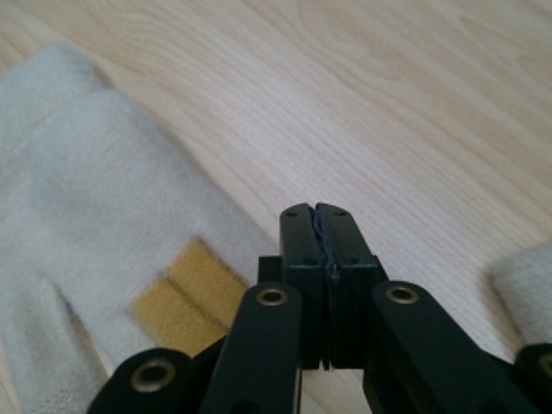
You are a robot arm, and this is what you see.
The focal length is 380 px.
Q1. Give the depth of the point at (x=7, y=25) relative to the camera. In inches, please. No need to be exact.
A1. I'd estimate 8 inches.

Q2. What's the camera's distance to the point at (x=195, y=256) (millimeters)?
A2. That's 142 millimeters.

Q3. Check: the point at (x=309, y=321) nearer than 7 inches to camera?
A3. Yes

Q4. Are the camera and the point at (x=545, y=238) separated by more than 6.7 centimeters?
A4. Yes

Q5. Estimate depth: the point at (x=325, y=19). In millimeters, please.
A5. The point at (x=325, y=19) sits about 213 millimeters away.

